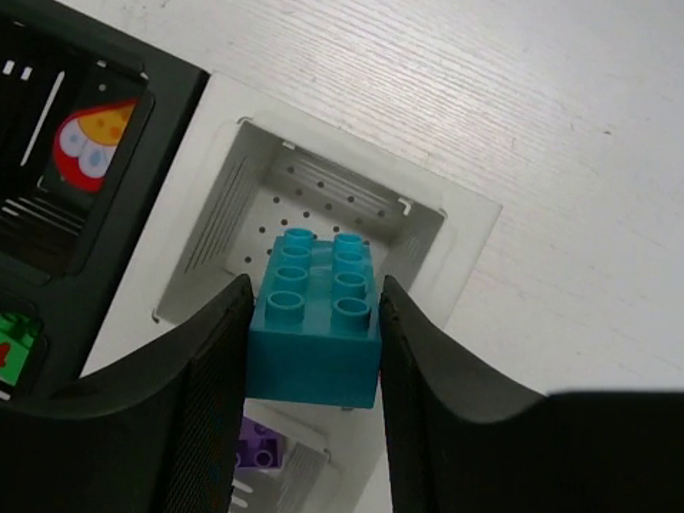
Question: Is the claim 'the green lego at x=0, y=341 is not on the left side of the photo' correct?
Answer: no

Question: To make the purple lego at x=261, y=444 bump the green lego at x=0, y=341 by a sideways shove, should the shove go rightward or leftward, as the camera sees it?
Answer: leftward

